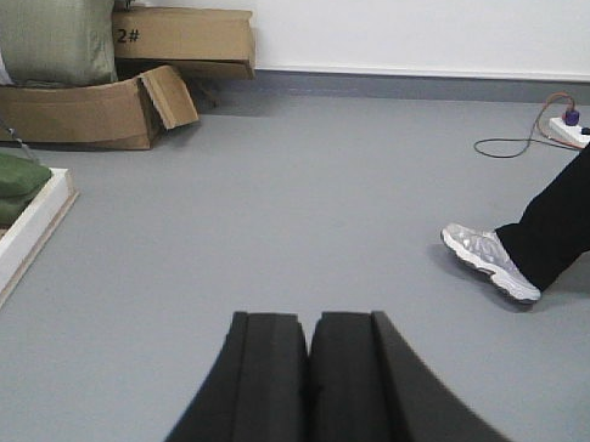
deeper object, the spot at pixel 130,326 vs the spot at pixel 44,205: The spot at pixel 44,205
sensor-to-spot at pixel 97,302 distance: 1.46 metres
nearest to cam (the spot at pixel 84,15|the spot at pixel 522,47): The spot at pixel 84,15
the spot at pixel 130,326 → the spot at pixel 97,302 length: 0.12 metres
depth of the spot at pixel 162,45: 2.16 metres
